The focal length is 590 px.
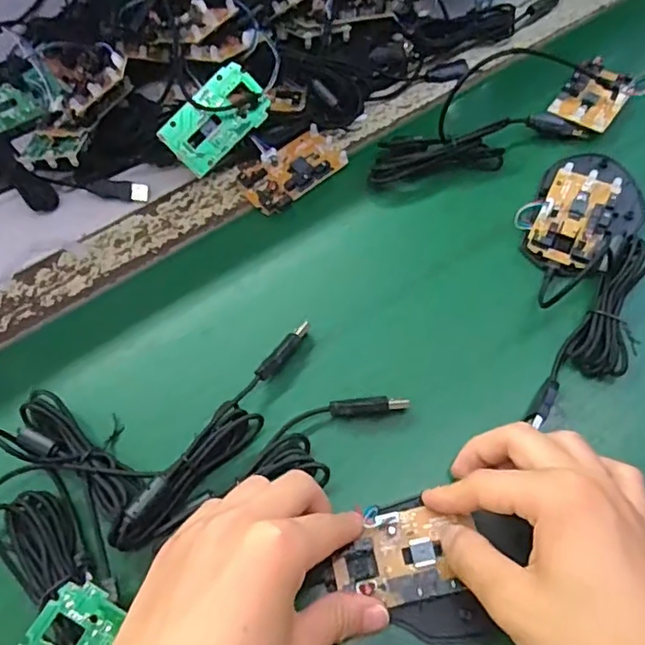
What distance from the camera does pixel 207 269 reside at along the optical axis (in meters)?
0.416

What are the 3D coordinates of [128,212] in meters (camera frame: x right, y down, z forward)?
(-0.148, -0.084, 0.447)

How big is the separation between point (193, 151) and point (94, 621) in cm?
30.9

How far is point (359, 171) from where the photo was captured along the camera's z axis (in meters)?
0.449

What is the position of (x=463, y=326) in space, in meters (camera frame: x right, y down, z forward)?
(0.093, 0.003, 0.385)

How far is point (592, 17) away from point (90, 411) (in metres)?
0.535

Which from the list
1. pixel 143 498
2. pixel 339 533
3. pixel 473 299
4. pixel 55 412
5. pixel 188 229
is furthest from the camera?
pixel 188 229

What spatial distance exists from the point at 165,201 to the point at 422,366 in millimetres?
233

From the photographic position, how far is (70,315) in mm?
404

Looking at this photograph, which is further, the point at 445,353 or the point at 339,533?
the point at 445,353

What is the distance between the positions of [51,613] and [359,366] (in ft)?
0.703

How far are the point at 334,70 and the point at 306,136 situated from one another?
0.182ft

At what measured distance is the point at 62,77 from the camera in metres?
0.508

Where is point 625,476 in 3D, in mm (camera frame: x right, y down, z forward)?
(156, 79, 301)

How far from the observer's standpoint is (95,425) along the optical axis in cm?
35.8

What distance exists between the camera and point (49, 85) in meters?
0.503

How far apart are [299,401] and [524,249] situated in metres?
0.187

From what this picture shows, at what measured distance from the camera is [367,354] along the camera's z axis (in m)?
0.382

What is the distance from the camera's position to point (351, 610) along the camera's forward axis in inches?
11.10

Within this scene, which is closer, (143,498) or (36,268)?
(143,498)

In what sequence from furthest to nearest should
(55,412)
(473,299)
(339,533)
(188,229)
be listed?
(188,229) > (473,299) > (55,412) > (339,533)

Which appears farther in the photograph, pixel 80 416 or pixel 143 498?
pixel 80 416

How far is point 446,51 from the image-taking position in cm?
49.8
